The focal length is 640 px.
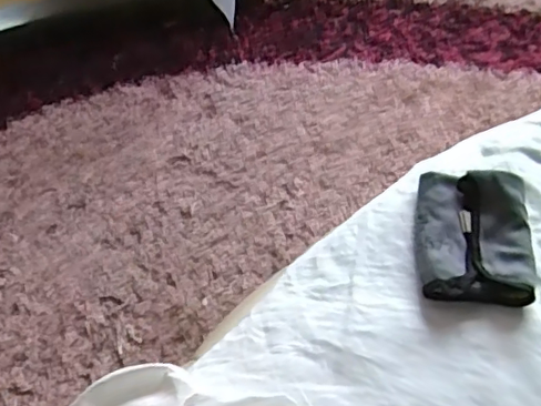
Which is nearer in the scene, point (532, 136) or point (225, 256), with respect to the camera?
point (532, 136)

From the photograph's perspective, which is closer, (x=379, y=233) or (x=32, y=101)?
(x=379, y=233)

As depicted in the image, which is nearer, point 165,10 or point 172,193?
point 172,193

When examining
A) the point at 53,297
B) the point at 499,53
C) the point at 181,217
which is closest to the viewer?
the point at 53,297

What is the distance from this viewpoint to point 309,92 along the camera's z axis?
5.048 ft

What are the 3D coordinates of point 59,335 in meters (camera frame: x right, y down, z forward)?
(-0.371, 0.232, 1.123)

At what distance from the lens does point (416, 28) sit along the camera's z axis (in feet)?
5.59

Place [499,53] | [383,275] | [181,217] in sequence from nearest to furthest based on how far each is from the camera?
[383,275] < [181,217] < [499,53]

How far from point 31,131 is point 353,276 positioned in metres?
1.01

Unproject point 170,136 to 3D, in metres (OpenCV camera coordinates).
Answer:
(-0.220, -0.145, 1.407)

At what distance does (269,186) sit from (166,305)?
1.127ft

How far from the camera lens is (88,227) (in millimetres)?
1260

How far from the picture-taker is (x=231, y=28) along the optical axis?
5.383 ft

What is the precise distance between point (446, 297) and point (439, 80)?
1.08 metres

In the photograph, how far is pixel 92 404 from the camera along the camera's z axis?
57.8 centimetres

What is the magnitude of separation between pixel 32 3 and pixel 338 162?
2.699ft

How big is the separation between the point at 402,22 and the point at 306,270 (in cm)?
123.4

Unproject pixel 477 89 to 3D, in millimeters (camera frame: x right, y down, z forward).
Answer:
(498, -274, 1565)

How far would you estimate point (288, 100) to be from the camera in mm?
1521

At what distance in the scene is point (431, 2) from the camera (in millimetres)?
1777

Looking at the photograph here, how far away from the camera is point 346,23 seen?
1709mm

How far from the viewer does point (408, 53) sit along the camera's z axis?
5.437ft

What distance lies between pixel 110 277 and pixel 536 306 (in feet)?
2.65
